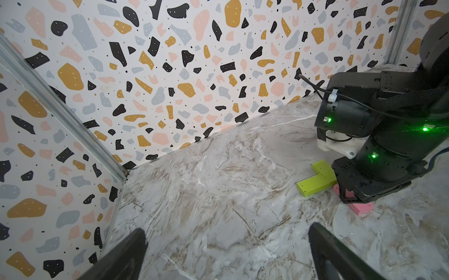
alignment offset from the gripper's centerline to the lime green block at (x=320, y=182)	right 8.3 in / down 5.0 in
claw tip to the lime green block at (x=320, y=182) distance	12.5 in
